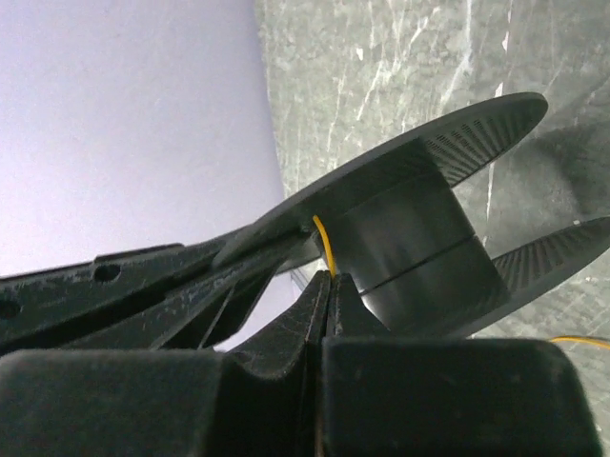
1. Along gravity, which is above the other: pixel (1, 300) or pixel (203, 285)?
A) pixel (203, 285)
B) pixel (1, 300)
B
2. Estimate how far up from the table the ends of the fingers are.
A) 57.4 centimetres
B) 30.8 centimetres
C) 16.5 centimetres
C
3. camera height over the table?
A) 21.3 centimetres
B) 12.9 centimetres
A
